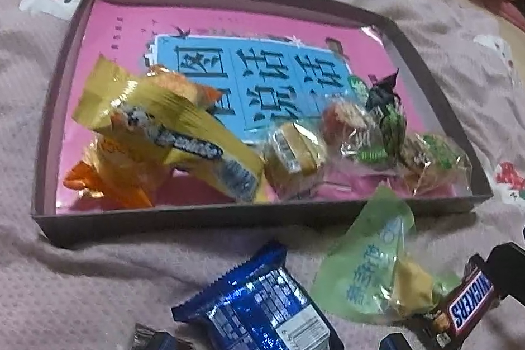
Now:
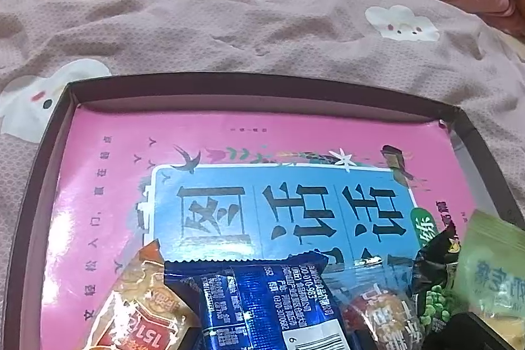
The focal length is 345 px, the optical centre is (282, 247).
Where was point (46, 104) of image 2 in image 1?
[67, 0]
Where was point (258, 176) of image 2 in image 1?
[233, 44]
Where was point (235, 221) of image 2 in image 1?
[216, 65]
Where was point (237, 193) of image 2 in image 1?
[217, 51]
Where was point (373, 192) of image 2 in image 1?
[317, 61]
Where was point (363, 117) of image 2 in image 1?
[311, 19]
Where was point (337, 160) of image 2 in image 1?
[290, 40]
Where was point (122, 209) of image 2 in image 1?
[132, 57]
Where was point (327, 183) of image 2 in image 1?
[283, 51]
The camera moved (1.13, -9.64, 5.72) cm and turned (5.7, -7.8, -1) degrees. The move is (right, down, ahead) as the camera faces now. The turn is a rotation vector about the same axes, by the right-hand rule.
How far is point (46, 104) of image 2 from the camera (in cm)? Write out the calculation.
Match in image 1: (67, 0)
Lens distortion: too large to triangulate
Estimated depth ≈ 18.4 cm
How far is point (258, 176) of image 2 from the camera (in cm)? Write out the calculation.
Match in image 1: (233, 44)
Lens distortion: too large to triangulate
Estimated depth ≈ 20.0 cm
